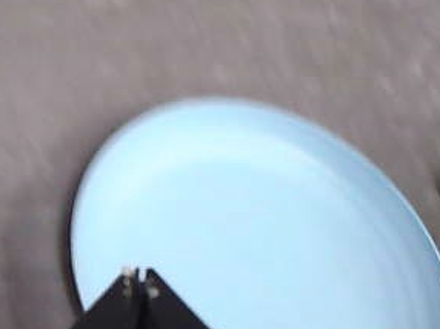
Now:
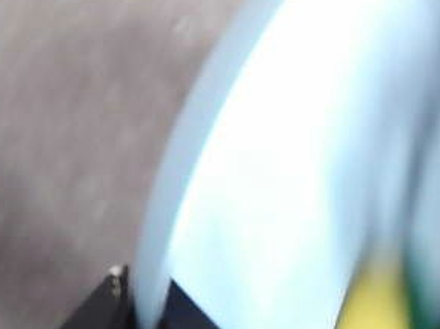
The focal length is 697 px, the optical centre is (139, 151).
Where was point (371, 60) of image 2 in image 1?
out of view
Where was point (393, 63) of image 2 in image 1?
out of view
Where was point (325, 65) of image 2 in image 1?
out of view
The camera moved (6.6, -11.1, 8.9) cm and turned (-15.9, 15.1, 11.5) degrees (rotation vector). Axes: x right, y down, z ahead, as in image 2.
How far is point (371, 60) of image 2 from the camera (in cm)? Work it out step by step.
Same point in image 1: out of view, so can't triangulate
Depth by eye ~ 18.3 cm
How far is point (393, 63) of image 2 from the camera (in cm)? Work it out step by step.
Same point in image 1: out of view, so can't triangulate
Depth by eye ~ 18.9 cm
